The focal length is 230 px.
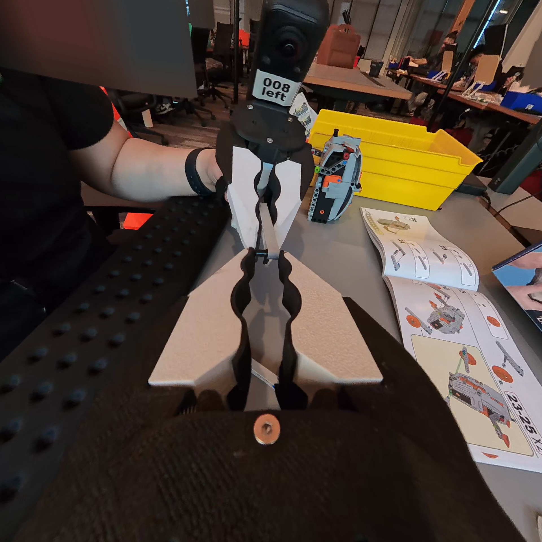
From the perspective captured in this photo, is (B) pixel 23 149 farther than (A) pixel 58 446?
Yes

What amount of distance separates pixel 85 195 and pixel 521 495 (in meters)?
0.756

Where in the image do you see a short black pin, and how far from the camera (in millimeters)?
(260, 254), 153 millimeters

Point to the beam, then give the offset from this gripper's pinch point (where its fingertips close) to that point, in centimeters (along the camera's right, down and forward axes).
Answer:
(271, 234), offset (0.2, -1.3, 1.2)

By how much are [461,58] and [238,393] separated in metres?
3.467

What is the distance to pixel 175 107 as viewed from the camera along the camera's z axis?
312.4cm

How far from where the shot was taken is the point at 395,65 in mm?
4998

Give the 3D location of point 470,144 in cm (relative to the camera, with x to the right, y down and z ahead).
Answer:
(255.0, -161.8, 291.2)

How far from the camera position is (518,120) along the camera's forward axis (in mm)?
1971

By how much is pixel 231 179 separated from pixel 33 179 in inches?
7.81

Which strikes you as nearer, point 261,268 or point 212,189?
point 261,268

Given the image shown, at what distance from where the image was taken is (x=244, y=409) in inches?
6.93

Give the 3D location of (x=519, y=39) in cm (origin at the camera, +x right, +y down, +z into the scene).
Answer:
(511.4, -476.0, 467.9)

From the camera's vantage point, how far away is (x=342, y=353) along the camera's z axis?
2.80 inches

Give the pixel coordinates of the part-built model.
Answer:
[337,181]

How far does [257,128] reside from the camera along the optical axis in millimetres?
207

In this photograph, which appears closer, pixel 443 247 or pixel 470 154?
pixel 443 247

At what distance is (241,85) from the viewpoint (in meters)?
4.193

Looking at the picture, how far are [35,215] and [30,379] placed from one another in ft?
0.525

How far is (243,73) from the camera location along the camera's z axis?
441.2cm
